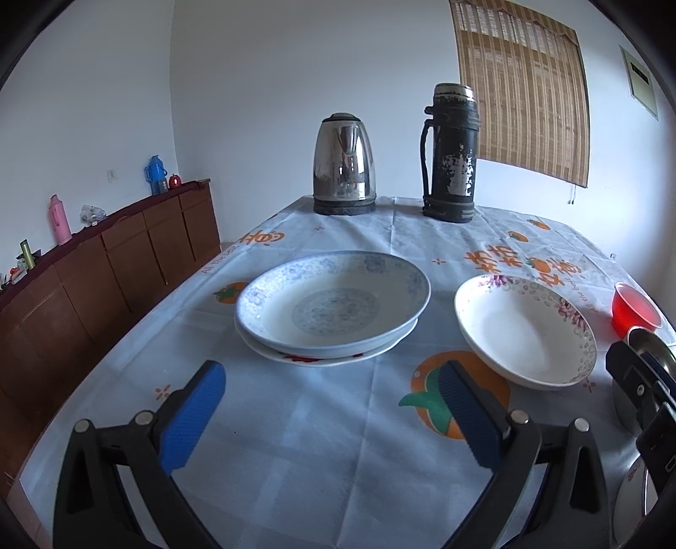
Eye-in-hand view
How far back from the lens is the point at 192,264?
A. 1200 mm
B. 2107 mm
B
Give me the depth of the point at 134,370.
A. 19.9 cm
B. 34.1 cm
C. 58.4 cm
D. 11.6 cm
A
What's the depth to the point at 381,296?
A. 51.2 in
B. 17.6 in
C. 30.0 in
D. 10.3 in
D
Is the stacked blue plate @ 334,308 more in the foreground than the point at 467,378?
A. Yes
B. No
B
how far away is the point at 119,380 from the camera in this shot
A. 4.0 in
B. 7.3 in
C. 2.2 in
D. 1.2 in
B
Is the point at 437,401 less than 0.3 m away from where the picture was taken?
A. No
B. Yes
B
